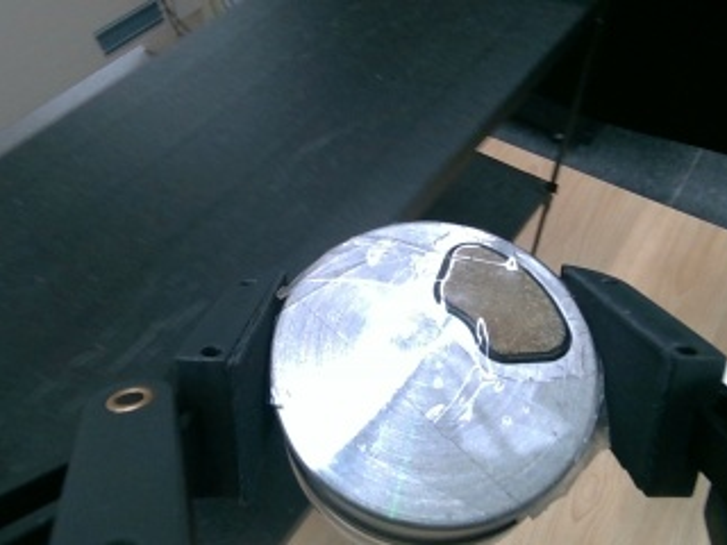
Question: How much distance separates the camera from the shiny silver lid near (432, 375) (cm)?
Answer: 8.0 cm

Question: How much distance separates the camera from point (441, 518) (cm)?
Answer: 6.9 cm

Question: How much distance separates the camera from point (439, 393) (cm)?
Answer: 7.8 cm

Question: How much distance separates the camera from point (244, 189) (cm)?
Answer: 31.3 cm

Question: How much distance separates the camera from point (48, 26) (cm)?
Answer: 133.0 cm

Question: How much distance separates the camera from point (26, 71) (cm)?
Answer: 135.5 cm

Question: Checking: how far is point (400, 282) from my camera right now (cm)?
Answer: 9.1 cm

